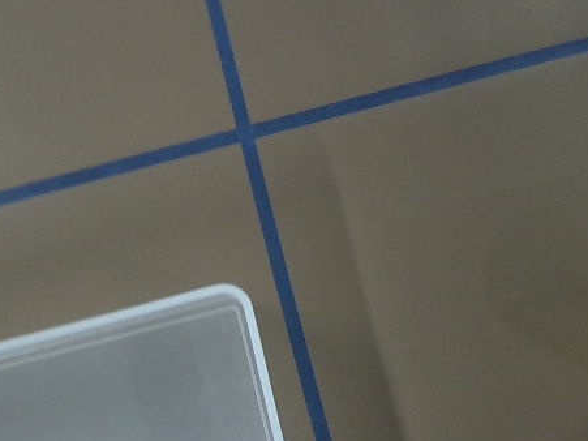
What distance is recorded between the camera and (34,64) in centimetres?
40.5

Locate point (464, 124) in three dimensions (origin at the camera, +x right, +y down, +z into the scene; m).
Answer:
(0.113, -0.064, 0.409)

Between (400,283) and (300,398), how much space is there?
0.324 feet

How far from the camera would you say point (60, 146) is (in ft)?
1.317

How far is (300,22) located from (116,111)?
139 millimetres

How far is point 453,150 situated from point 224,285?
175 mm

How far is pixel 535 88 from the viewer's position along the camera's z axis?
1.352ft

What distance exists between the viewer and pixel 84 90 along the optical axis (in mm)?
405

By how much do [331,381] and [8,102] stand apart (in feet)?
0.938

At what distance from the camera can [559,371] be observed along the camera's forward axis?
15.72 inches

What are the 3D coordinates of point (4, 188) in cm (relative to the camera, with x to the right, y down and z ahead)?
(-19.5, -2.1, 39.9)

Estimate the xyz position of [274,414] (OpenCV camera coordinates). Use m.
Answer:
(-0.013, 0.124, 0.389)

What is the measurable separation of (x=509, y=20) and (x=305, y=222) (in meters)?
0.194

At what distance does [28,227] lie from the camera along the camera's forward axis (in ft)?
1.302

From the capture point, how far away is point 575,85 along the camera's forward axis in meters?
0.413

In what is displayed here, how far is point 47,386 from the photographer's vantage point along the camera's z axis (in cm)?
38.8

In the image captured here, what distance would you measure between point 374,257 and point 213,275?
0.107m

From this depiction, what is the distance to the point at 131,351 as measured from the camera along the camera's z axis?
391 millimetres
